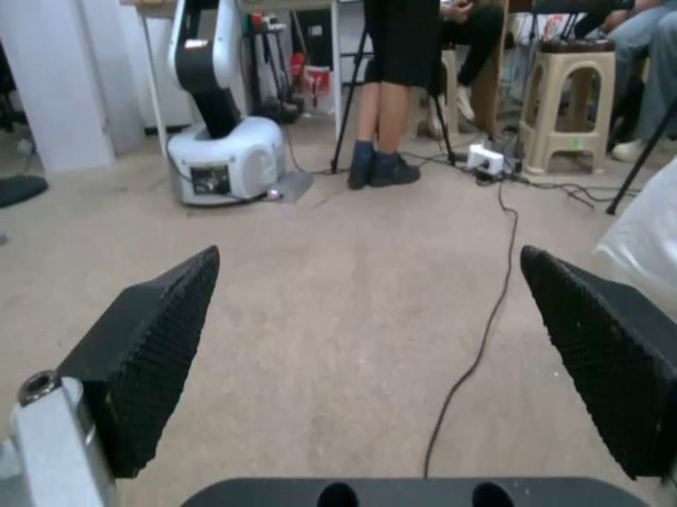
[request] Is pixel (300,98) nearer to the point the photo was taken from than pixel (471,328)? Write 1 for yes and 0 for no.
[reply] 0
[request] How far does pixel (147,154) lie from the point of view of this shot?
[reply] 2.44 meters
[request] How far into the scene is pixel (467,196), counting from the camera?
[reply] 1.57 meters
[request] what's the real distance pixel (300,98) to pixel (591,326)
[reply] 3.09 meters
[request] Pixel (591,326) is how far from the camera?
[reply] 0.09 meters
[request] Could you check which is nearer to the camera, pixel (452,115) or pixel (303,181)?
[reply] pixel (303,181)
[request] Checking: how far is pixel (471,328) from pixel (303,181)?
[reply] 1.09 meters
